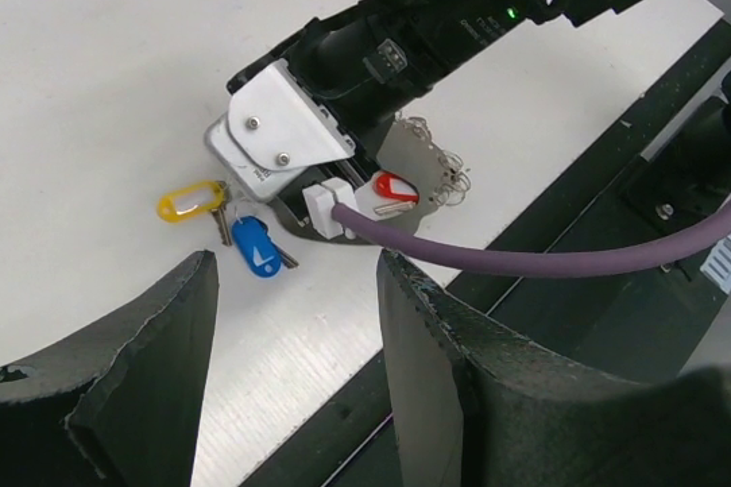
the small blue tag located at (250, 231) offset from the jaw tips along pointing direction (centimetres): 16.6
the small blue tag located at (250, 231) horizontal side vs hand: left
